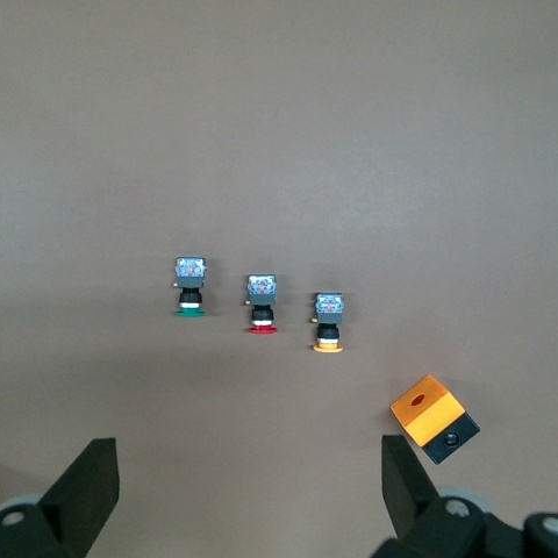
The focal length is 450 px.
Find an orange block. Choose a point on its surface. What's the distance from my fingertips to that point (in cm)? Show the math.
Where the fingertips would meet: pixel (249, 444), depth ≈ 16.4 cm
Orange block: pixel (428, 407), depth ≈ 54.9 cm
Ahead = object depth − fingertip depth = 54.9 − 16.4 = 38.5 cm
Right of the fingertips ≈ 19.3 cm
Down from the fingertips ≈ 9.5 cm
Total distance = √(ahead² + right² + down²) = √(38.5² + 19.3² + 9.5²) = 44.1 cm
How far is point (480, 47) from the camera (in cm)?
57.3
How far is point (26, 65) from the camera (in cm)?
57.7
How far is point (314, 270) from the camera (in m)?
0.61
